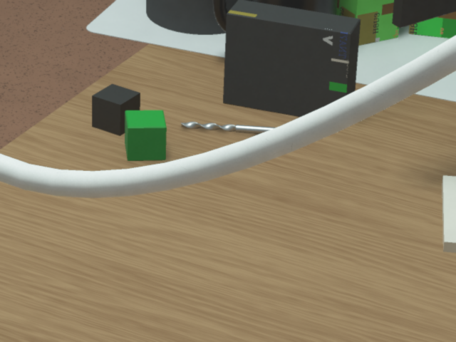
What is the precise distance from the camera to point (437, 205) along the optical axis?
1.248 m

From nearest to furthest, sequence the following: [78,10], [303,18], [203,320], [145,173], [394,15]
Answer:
[145,173]
[203,320]
[394,15]
[303,18]
[78,10]

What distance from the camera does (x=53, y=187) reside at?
0.949m

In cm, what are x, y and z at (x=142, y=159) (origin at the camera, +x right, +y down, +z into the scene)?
(-5.8, -0.8, 128.6)

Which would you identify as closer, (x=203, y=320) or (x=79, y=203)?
(x=203, y=320)

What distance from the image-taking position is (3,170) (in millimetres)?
960

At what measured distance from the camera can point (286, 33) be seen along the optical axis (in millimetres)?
1329

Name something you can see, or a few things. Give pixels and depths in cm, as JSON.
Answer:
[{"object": "box", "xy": [288, 58], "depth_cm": 133.7}]

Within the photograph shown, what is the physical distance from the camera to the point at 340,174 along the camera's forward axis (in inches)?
50.45

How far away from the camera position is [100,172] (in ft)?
3.078

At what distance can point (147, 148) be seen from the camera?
1282mm

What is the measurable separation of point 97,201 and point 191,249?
8.5 centimetres

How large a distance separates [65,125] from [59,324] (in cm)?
25.8

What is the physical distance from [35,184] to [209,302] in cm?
21.0

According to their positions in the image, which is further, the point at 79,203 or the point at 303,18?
the point at 303,18

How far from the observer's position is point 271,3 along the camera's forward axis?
1.412 metres

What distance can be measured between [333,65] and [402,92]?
1.634ft

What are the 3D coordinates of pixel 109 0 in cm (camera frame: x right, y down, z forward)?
(-21.9, -31.4, 349.9)
